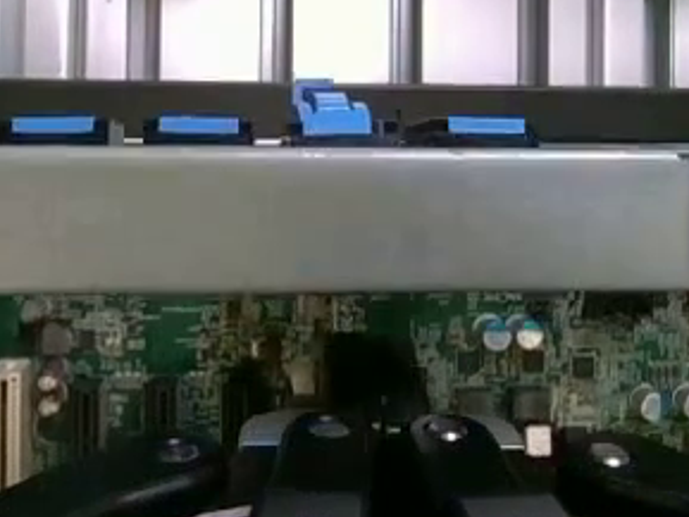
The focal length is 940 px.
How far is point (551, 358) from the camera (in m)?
0.266
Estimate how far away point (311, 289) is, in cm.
10.9
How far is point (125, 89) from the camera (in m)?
0.266
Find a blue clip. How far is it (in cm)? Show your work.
Location: (325, 110)
Endpoints: (294, 108), (365, 108)
Size in pixels = 365 - 294 = 71 px
Physical size: about 1.1 cm
Depth = focal length * physical size / size in pixels = 940 * 1.1 / 71 = 14.6 cm
